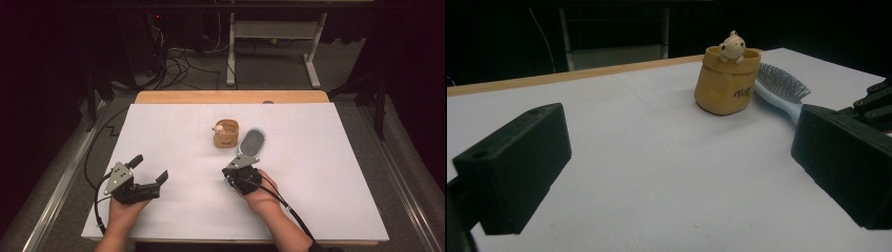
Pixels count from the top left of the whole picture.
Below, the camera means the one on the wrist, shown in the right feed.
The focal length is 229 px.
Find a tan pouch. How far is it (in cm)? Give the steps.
Location: (725, 83)
Endpoints: (718, 115), (737, 36)
Size in pixels = √((737 - 718)² + (115 - 36)²) = 81 px
Physical size ≈ 10.2 cm
Distance from the camera = focal length × physical size / size in pixels = 229 × 10.2 / 81 = 28.8 cm
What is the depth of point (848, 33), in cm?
111.4
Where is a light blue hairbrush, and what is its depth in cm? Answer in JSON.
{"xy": [783, 83], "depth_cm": 34.0}
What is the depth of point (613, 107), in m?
0.317
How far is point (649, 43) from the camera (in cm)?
181.6
